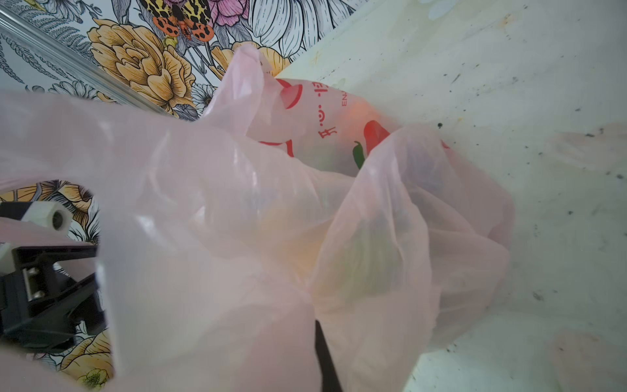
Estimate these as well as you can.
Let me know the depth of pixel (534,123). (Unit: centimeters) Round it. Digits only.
17
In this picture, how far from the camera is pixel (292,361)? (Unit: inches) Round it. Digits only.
3
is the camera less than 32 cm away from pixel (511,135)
yes
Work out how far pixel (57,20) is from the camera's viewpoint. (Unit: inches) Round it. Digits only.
21
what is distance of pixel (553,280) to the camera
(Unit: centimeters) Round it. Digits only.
14
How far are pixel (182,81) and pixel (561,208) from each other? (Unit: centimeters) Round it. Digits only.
79
